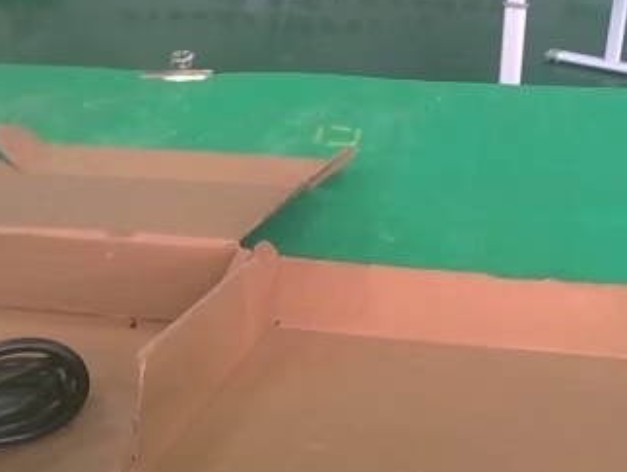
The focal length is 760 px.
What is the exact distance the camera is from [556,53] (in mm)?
2570

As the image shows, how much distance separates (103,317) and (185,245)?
7.6 centimetres

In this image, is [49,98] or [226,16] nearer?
[49,98]

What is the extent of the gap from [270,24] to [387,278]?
2.919 metres

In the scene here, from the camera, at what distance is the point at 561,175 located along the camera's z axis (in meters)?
0.568

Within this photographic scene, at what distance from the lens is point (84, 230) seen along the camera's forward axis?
435 mm

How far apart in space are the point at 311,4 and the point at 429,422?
322.9cm

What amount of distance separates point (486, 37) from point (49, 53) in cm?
168.4

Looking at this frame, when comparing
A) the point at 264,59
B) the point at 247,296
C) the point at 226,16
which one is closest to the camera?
the point at 247,296

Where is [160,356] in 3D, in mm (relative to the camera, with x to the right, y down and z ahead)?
(-57, 45, 296)

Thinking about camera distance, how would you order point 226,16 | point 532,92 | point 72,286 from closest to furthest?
point 72,286
point 532,92
point 226,16

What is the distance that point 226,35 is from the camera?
307.4 cm

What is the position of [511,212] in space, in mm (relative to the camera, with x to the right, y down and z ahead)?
(139, -16, 522)

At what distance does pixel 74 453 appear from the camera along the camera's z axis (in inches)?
14.10

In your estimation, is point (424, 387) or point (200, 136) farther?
point (200, 136)

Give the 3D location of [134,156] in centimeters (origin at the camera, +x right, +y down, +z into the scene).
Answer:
(-14.2, -6.5, 63.1)

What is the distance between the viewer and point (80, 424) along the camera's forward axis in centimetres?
37.4

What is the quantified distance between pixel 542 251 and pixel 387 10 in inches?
117.37

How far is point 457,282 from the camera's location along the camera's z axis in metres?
0.401

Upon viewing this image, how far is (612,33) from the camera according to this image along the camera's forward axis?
243.5 centimetres

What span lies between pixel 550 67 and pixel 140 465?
251.0 centimetres

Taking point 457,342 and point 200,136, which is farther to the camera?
point 200,136

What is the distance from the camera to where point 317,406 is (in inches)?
13.50
